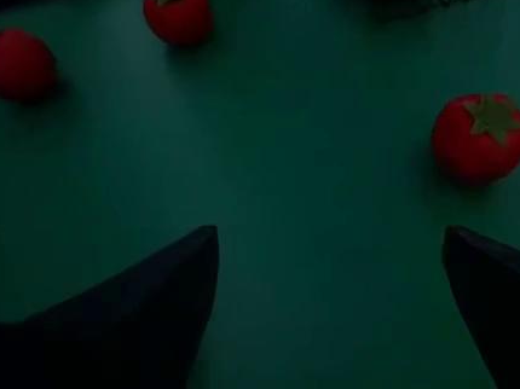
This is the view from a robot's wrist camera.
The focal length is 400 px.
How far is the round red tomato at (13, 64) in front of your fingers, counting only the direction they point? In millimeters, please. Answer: Roughly 271 millimeters ahead of the tips.
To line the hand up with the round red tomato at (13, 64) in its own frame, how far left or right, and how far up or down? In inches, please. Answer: Move 10.6 inches left and 0.9 inches up.
